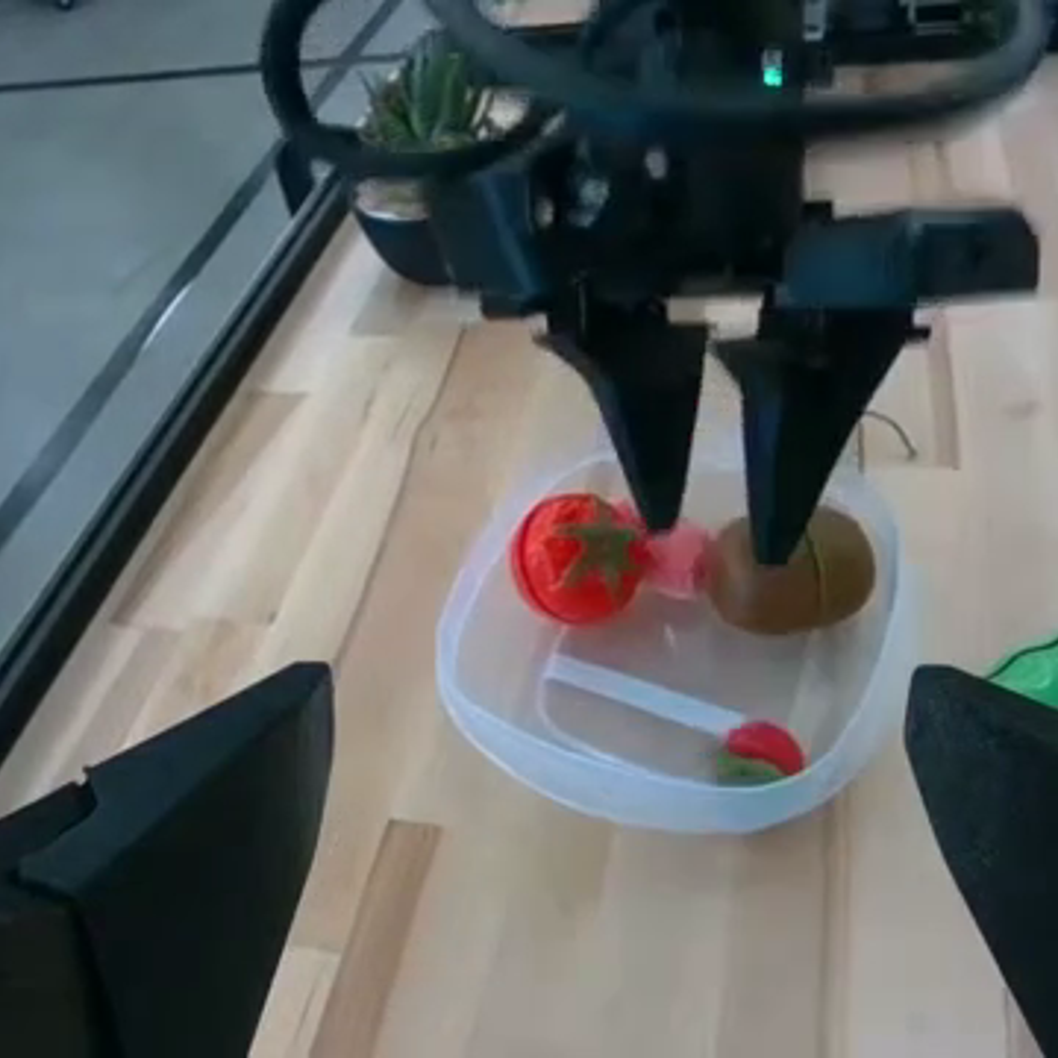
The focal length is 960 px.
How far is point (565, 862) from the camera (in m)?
0.35
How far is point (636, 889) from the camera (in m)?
0.34
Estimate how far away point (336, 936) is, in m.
0.34
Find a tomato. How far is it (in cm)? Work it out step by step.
Pixel: (577, 548)
Edges: (521, 523), (632, 594)
Size in pixels = √((632 - 521)² + (594 - 523)²) = 132 px
Physical size ≈ 5.4 cm
Distance = focal length × physical size / size in pixels = 960 × 5.4 / 132 = 39.3 cm
